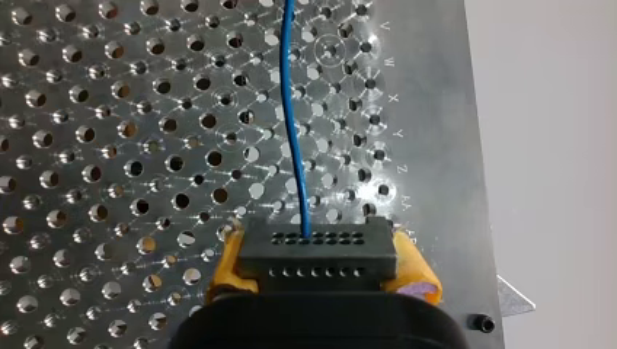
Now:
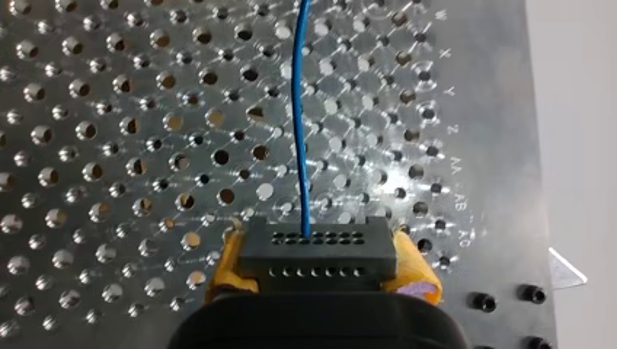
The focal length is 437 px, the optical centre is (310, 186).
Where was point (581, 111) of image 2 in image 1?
[525, 147]
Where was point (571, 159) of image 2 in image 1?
[517, 192]
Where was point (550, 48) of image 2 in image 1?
[494, 89]
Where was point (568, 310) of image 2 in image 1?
[519, 335]
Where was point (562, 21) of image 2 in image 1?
[505, 63]
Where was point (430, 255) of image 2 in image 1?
hidden
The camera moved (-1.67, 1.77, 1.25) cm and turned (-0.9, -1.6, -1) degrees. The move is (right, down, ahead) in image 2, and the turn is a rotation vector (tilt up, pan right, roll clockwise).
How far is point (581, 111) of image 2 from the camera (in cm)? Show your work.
Same point in image 1: (525, 147)
Lens distortion: small
With the camera's turn undone = (525, 147) rotated by (0.9, 1.6, 1) degrees = (541, 143)
Disparity in x = 541 - 581 = -40 px
Pixels from centre = 541 - 310 = 231 px
Depth = (focal length · move right - pixels from centre · move ahead) / disparity = (437 · (-1.67) - 231 · 1.25) / (-40) = (-729.79 - 288.75) / (-40) = -1018.54 / (-40) = 25.5 cm
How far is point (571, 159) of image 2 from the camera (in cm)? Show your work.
Same point in image 1: (517, 192)
Lens distortion: small
With the camera's turn undone = (517, 192) rotated by (0.9, 1.6, 1) degrees = (532, 189)
Disparity in x = 532 - 571 = -39 px
Pixels from centre = 532 - 310 = 222 px
Depth = (focal length · move right - pixels from centre · move ahead) / disparity = (437 · (-1.67) - 222 · 1.25) / (-39) = (-729.79 - 277.5) / (-39) = -1007.29 / (-39) = 25.8 cm
